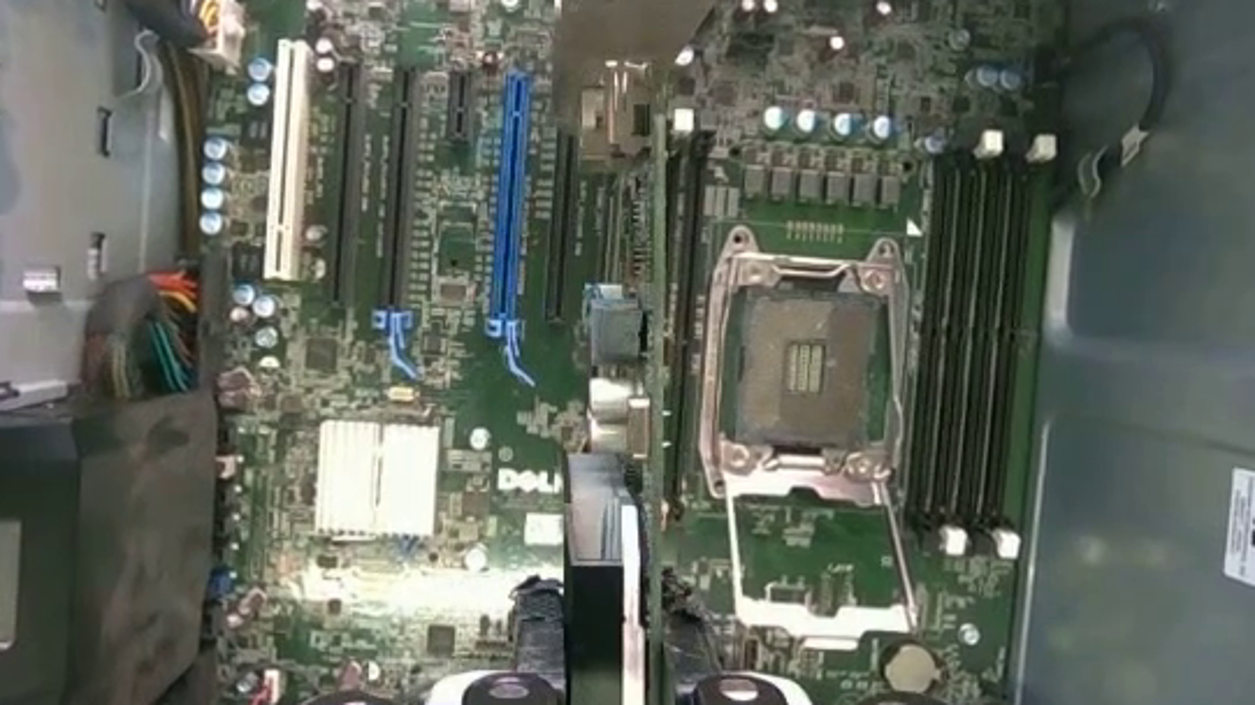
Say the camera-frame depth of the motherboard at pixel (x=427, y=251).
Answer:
343 millimeters.
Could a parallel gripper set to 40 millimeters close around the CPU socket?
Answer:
No.
